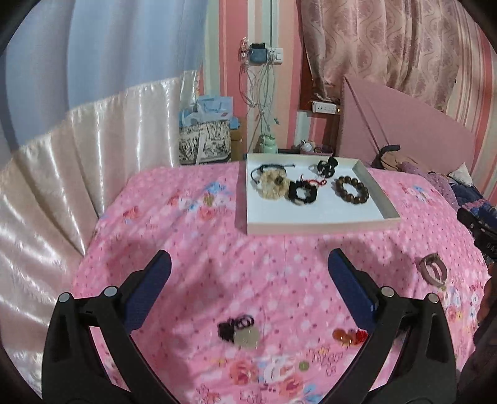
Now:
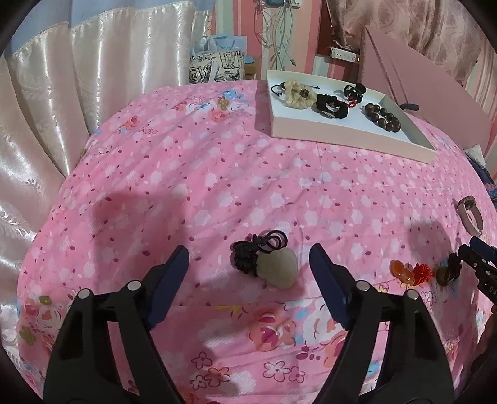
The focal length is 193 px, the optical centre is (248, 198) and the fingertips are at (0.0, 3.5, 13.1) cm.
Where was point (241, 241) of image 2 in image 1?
[224, 322]
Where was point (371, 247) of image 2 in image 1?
[318, 321]
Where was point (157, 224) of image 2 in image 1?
[168, 311]
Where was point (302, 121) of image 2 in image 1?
[271, 224]
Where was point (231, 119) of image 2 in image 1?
[216, 219]
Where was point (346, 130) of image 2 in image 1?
[310, 225]
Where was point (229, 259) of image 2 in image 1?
[217, 332]
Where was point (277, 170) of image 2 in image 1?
[250, 268]
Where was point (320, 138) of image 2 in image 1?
[287, 233]
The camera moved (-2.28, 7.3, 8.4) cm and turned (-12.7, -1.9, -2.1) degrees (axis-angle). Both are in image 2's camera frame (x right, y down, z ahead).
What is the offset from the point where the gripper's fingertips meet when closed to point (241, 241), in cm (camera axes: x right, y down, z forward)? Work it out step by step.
Match in image 1: (224, 322)
Lens distortion: too large to triangulate
Estimated depth ≈ 15.5 cm
Right of the camera = (x − centre x) × depth / focal length = (241 − 248) × 15.5 / 193 = -0.6 cm
Down from the camera = (y − centre y) × depth / focal length = (241 − 198) × 15.5 / 193 = 3.5 cm
Offset = (right, down, depth) − fingertips = (-0.6, 3.5, 15.5) − (0.0, 3.5, 13.1) = (-0.6, 0.0, 2.4) cm
Between the fingers? no
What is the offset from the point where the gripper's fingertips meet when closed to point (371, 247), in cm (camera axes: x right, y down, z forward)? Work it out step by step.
Match in image 1: (318, 321)
Lens distortion: too large to triangulate
Estimated depth ≈ 15.4 cm
Right of the camera ≈ 11.9 cm
Down from the camera ≈ 4.7 cm
Offset = (right, down, depth) − fingertips = (11.9, 4.7, 15.4) − (0.0, 3.5, 13.1) = (11.9, 1.2, 2.3) cm
Between the fingers? no
